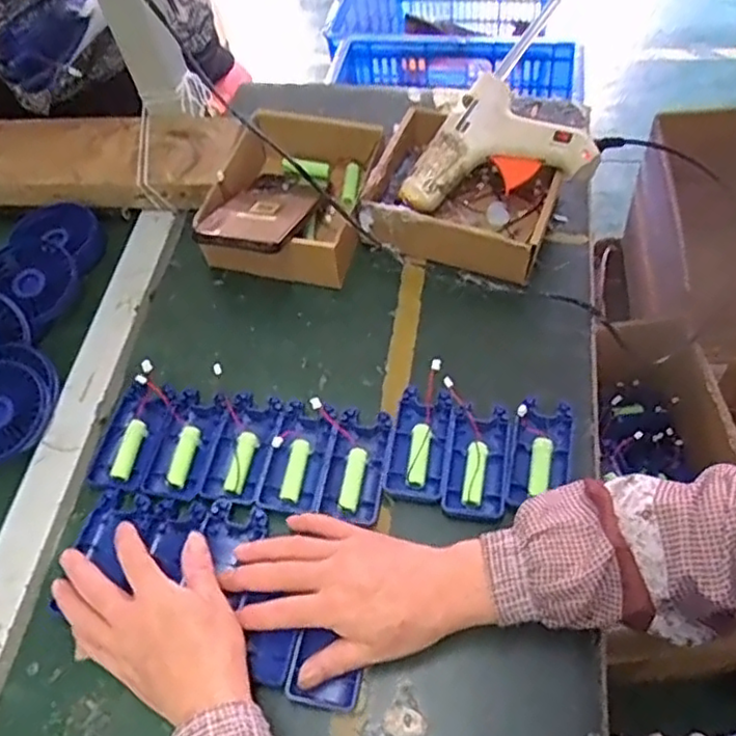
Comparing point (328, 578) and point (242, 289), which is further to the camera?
point (242, 289)

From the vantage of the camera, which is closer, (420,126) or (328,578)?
(328,578)

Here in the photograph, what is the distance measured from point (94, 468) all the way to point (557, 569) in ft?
1.16

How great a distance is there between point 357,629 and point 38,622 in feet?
0.76

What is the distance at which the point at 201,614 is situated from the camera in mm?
430

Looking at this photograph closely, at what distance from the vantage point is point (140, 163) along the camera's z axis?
0.68 meters

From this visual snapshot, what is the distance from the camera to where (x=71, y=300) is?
64.8cm

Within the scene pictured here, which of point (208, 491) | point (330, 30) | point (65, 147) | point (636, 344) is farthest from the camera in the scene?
point (330, 30)

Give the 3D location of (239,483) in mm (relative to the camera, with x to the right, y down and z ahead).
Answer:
(-97, 87, 527)

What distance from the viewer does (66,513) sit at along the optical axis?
20.95 inches

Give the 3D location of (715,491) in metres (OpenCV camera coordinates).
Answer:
(0.206, 0.073, 0.407)

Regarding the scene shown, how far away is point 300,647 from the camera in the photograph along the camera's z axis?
1.470 ft

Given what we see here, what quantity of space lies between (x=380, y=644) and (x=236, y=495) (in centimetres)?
16.1

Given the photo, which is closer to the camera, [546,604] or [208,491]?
[546,604]

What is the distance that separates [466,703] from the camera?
1.466 ft

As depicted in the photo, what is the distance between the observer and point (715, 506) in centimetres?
40.0

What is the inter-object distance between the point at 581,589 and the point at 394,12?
1830 millimetres

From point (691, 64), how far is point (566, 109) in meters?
1.46

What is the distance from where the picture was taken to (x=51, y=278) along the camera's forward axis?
2.103ft

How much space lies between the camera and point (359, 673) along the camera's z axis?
1.467 ft

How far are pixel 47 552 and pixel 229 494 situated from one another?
0.459 feet

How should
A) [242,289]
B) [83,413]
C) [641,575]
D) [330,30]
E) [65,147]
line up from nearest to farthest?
[641,575], [83,413], [242,289], [65,147], [330,30]

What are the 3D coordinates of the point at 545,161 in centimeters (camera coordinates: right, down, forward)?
(15.9, -18.4, 62.6)
